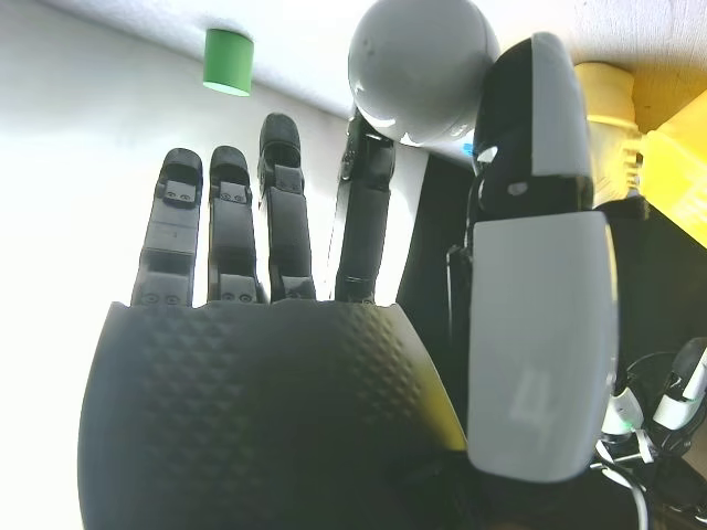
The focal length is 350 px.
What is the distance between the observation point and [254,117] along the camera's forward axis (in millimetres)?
398

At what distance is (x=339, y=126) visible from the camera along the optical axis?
49.6 cm

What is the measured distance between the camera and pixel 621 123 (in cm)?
16.2
